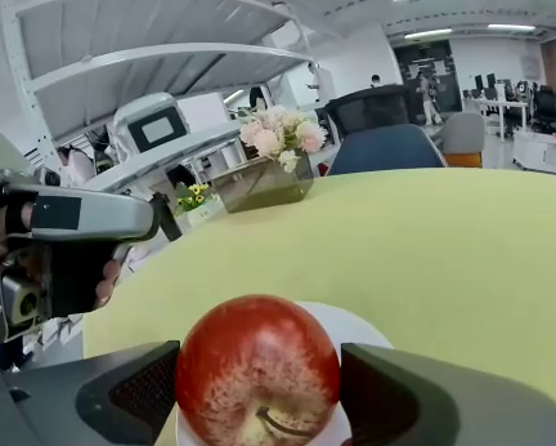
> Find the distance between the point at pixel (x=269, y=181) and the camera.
approximately 0.407 m
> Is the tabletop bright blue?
No, the tabletop is yellow-green.
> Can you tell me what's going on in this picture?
A gripper is holding a red apple over a white plate on a yellow-green table, with flowers, chairs and an office-like room in the background.
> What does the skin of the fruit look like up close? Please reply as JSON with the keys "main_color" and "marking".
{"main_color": "red", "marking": "pale yellowish speckles and streaks around the stem"}
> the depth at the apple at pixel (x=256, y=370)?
approximately 0.055 m
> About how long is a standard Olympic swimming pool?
An Olympic swimming pool is 50 metres long.
